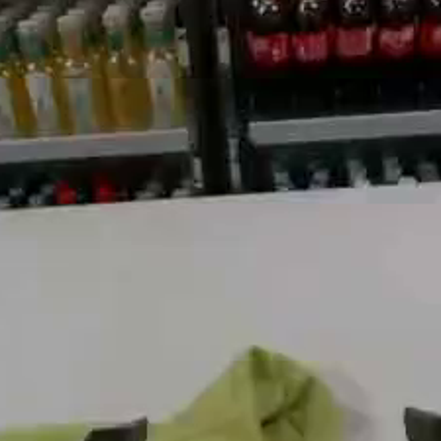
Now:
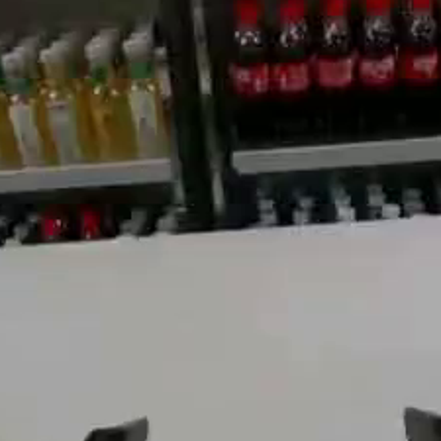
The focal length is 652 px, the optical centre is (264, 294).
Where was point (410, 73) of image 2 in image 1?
[429, 43]
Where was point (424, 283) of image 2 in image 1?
out of view
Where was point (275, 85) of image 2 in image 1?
[293, 54]
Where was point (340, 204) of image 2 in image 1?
[356, 176]
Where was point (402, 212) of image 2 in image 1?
[419, 184]
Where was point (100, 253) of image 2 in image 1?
[114, 219]
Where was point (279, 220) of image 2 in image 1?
[295, 190]
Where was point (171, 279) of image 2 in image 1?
[193, 242]
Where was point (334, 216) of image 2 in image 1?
[350, 187]
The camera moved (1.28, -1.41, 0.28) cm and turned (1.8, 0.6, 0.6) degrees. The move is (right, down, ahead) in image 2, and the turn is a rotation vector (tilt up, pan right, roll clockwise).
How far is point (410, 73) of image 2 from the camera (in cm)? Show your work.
Same point in image 1: (429, 43)
Lens distortion: small
Without the rotation = (429, 43) rotated by (-1.8, -0.6, -0.6) degrees = (417, 65)
Parallax in y = 65 - 73 = -8 px, too small to triangulate
Depth by eye ≈ 108.8 cm
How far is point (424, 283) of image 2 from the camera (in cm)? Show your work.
Same point in image 1: out of view, so can't triangulate
Depth by eye ≈ 55.3 cm
